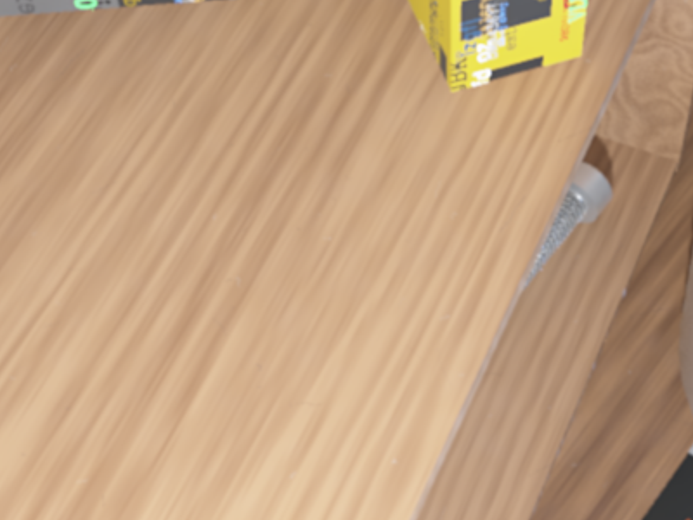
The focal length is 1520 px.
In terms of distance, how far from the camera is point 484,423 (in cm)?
59.4

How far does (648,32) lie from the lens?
1.984 feet

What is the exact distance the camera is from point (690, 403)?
60.0 centimetres

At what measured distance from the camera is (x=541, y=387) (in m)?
0.602

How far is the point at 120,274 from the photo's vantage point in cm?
39.4

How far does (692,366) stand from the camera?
0.585 meters
